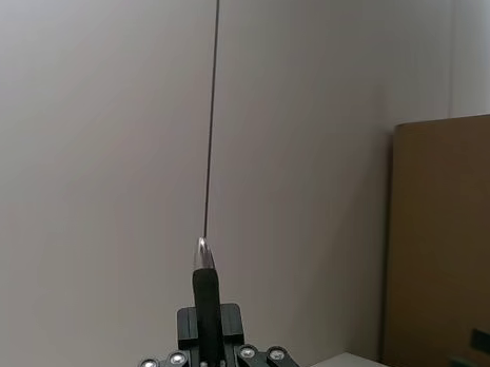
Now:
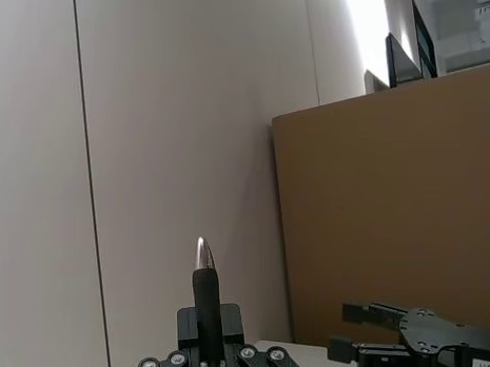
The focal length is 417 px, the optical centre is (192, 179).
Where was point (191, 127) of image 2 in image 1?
[310, 124]
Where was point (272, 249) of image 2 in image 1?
[373, 263]
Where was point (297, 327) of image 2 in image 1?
[387, 349]
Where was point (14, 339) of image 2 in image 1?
[121, 298]
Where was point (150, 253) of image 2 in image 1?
[252, 244]
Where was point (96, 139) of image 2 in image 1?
[219, 125]
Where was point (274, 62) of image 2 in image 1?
[407, 66]
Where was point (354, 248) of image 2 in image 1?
[470, 280]
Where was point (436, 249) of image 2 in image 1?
out of view
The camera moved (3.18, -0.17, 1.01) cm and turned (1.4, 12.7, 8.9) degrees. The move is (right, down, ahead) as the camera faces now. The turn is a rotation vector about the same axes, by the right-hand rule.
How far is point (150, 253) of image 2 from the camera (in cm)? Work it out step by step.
In image 1: (252, 244)
Lens distortion: small
Corrected for the turn = (252, 244) rotated by (-1.4, -12.7, -8.9) degrees = (170, 251)
Parallax in x = 170 - 150 = 20 px
Pixels from centre = 170 - 192 = -22 px
Depth = (focal length * move right - pixels from centre * move ahead) / parallax = (417 * 3.18 - (-22) * 1.01) / 20 = (1326.06 - (-22.22)) / 20 = 1348.28 / 20 = 67.4 cm
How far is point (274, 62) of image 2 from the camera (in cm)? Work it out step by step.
In image 1: (407, 66)
Lens distortion: small
Corrected for the turn = (407, 66) rotated by (-1.4, -12.7, -8.9) degrees = (283, 63)
Parallax in x = 283 - 274 = 9 px, too small to triangulate
Depth: about 113.8 cm
